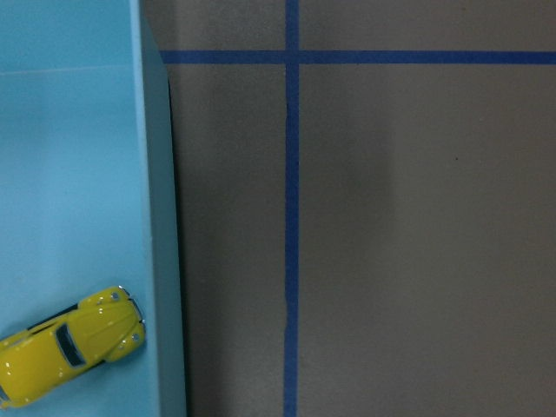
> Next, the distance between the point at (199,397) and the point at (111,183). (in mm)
168 mm.
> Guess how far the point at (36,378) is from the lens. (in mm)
246 mm.
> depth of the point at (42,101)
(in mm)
284 mm.
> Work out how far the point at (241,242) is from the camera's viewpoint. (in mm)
294 mm.
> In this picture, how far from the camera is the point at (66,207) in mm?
285 mm.
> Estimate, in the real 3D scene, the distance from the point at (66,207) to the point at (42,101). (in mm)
77 mm.
